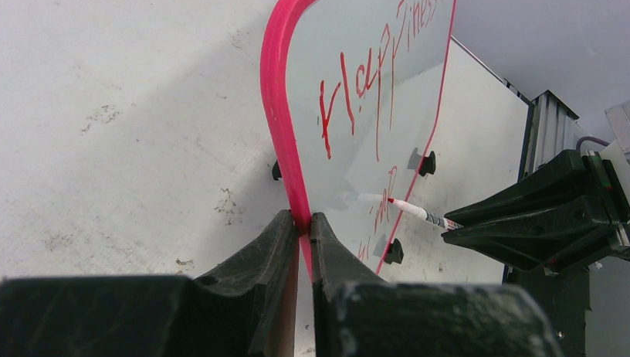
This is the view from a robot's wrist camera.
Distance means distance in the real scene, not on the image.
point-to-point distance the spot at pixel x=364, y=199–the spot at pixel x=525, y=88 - 0.675 m
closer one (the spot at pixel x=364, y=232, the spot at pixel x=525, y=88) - the spot at pixel x=364, y=232
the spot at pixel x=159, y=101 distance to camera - 0.334 m
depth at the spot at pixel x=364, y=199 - 0.217 m
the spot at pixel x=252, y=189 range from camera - 0.340 m
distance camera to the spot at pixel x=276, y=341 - 0.075 m
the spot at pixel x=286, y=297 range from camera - 0.090 m
